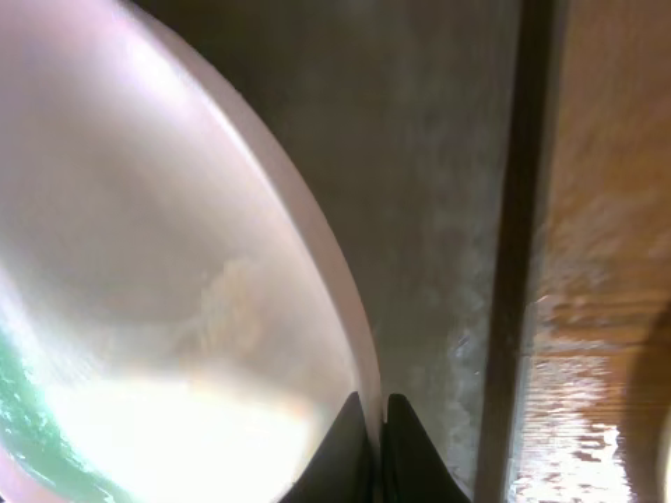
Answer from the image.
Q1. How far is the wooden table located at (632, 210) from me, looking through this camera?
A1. 180 millimetres

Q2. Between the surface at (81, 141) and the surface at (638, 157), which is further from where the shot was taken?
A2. the surface at (638, 157)

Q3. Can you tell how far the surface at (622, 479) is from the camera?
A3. 192 millimetres

